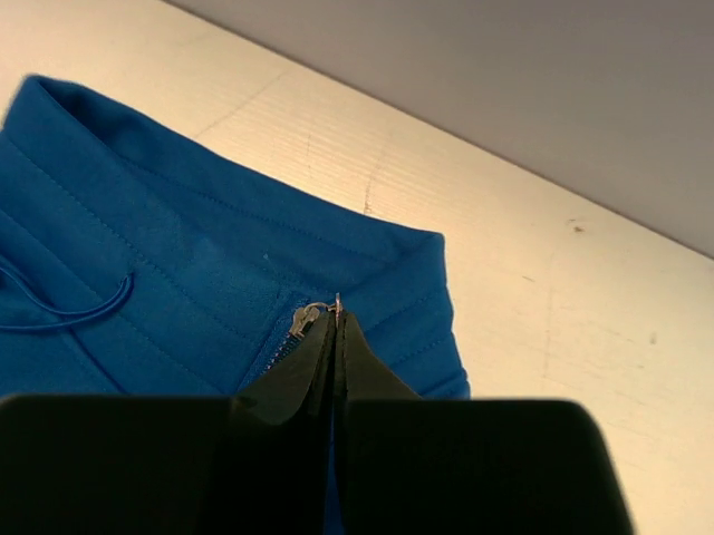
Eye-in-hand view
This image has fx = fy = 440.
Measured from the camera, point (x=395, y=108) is 0.259 m away.
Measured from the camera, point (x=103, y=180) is 0.206 m away.
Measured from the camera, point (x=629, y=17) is 0.156 m away.
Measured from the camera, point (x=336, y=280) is 0.219 m away.
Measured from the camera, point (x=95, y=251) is 0.201 m away.
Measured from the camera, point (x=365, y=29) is 0.213 m away.
